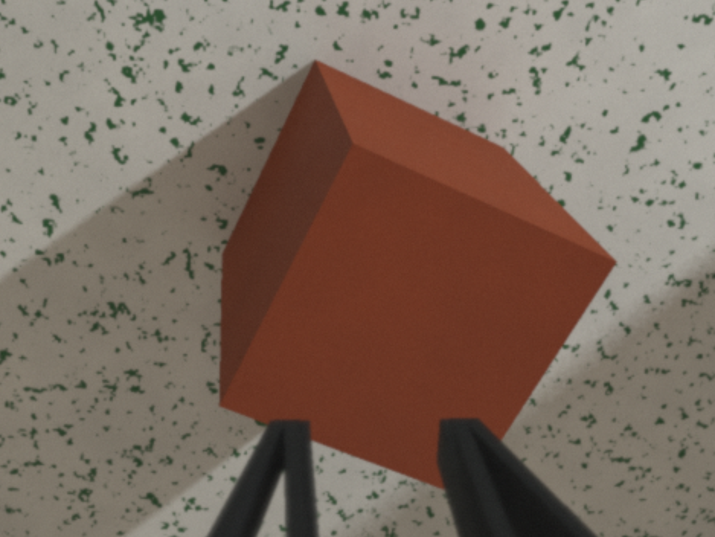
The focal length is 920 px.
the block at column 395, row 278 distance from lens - 7.0 in.
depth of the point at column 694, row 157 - 10.4 in.
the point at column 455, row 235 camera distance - 6.9 in.
